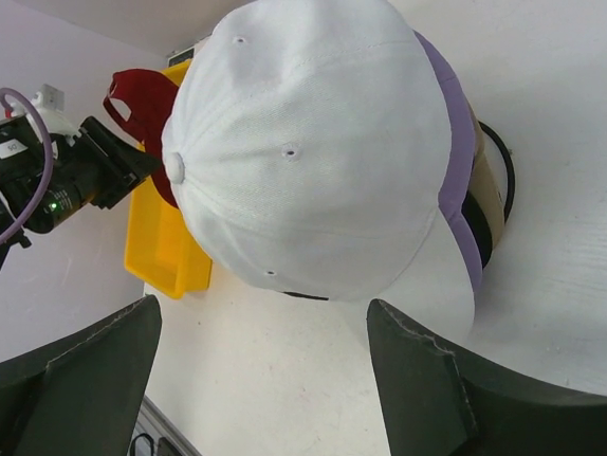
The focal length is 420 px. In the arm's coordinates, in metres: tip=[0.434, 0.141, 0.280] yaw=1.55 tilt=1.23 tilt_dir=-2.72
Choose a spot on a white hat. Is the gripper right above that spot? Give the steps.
White hat: at (307, 137)
Going straight down, the gripper lands at: (534, 312)
Offset right in the picture ≈ -0.009 m
Offset up in the picture ≈ 0.076 m
Picture right, in the arm's axes = (cos(yaw), sin(yaw)) = (cos(1.55), sin(1.55)) = (0.021, 1.000)
Picture up, in the arm's axes = (-sin(yaw), cos(yaw)) = (-1.000, 0.021)
Move = offset right * picture right + offset up * picture up = -0.009 * (0.021, 1.000) + 0.076 * (-1.000, 0.021) = (-0.076, -0.007) m
New position = tip + move = (0.434, 0.141) + (-0.076, -0.007) = (0.358, 0.134) m
Length of the move = sqrt((-0.076)^2 + (-0.007)^2) = 0.076 m
Lined up (within 0.02 m)? 0.076 >= 0.02, so no
